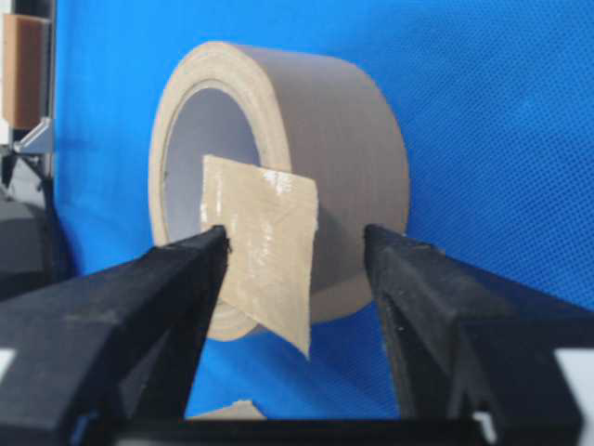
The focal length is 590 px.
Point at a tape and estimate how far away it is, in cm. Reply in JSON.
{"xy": [264, 245], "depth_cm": 16.3}
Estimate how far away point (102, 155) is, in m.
0.42
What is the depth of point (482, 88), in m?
0.16
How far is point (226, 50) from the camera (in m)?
0.17
